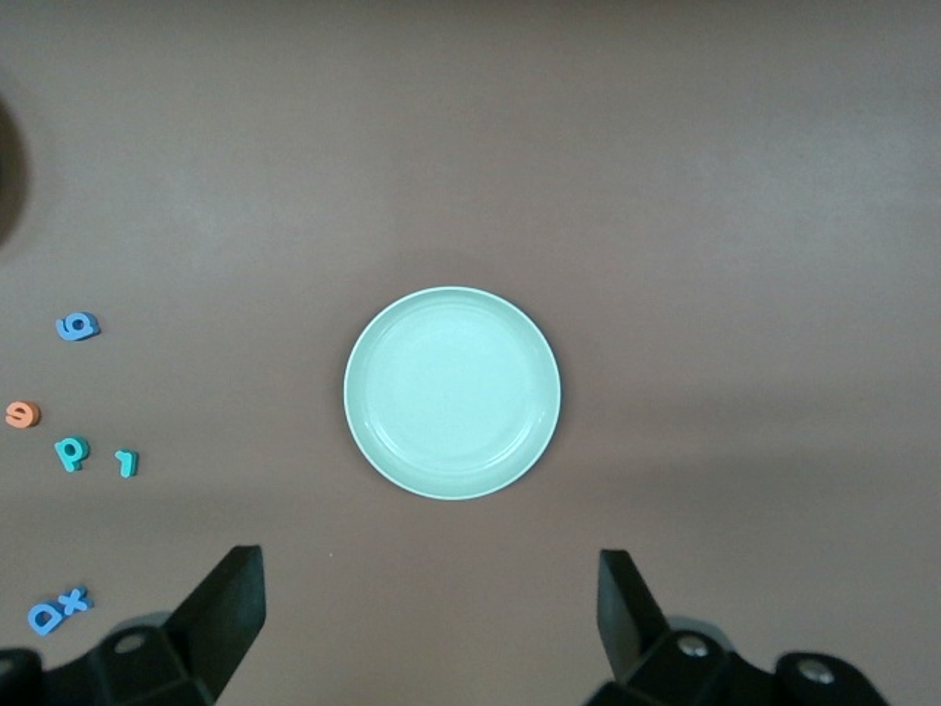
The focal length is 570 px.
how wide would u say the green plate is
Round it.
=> 20 cm
